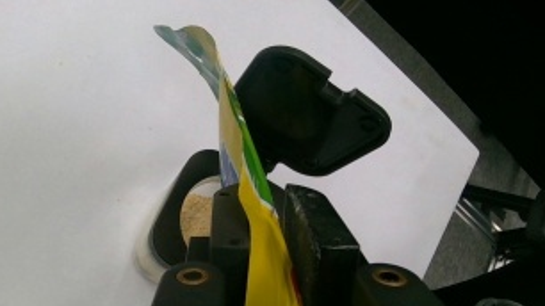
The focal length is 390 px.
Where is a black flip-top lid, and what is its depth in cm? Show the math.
Location: (317, 125)
Edges: (239, 78), (352, 159)
Size in the image = √((352 − 239)² + (159 − 78)²) = 139 px
Real size ≈ 7.2 cm
Distance from the camera = focal length × real size / size in the image = 390 × 7.2 / 139 = 20.2 cm
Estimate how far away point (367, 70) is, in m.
0.406
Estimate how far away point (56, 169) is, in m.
0.271
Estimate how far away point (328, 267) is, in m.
0.081
